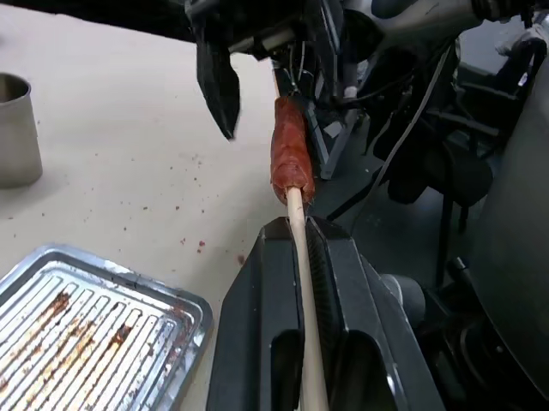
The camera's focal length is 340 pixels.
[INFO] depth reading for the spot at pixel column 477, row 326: 34.6 centimeters.
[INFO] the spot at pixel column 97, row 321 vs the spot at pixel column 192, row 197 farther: The spot at pixel column 192, row 197.
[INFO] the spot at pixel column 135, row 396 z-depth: 19.3 centimeters.
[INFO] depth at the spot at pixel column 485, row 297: 30.6 centimeters.
